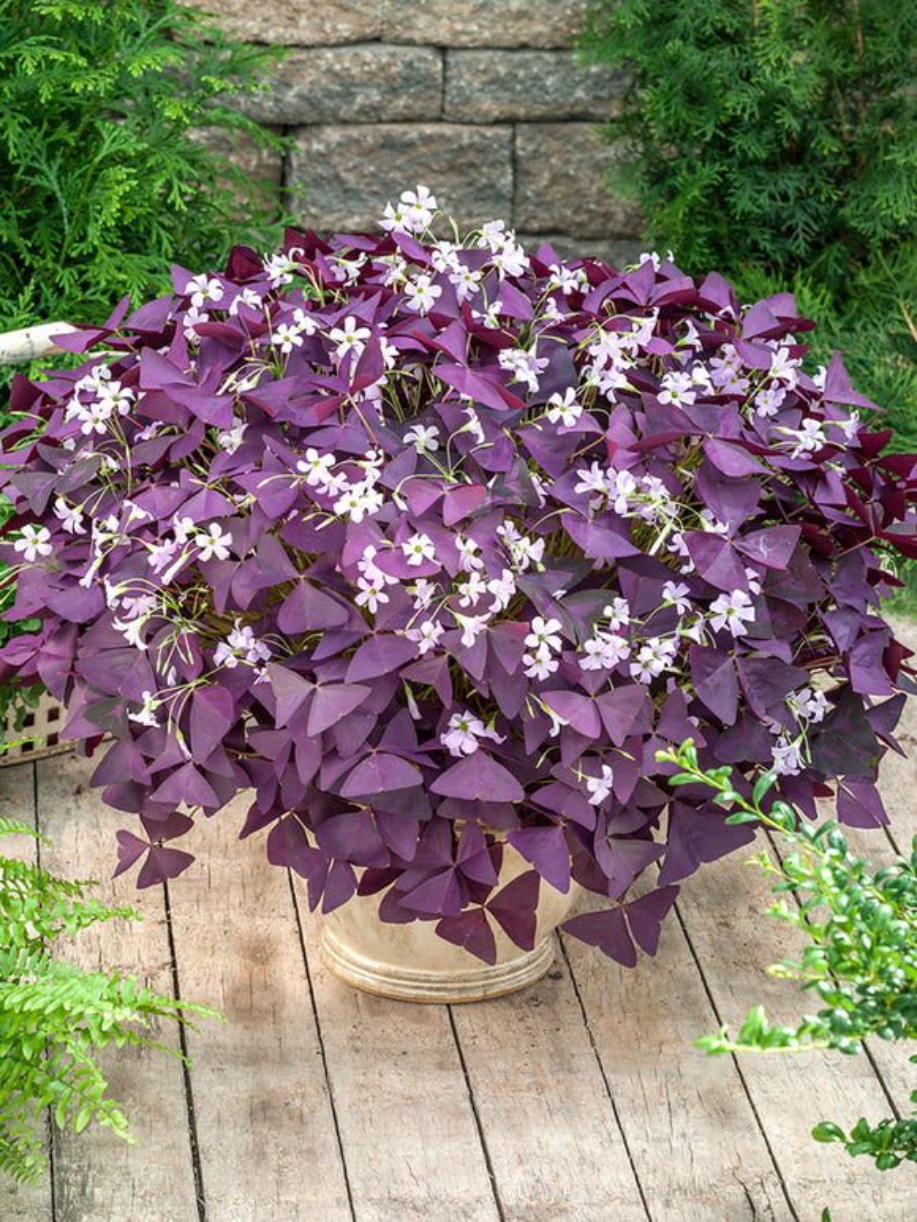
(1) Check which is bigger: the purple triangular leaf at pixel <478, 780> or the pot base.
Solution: The pot base
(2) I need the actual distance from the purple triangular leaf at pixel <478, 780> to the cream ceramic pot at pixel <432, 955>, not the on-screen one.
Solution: About 0.7ft
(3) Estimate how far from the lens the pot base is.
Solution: About 4.5ft
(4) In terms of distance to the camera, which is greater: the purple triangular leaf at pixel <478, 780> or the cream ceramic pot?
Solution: The cream ceramic pot
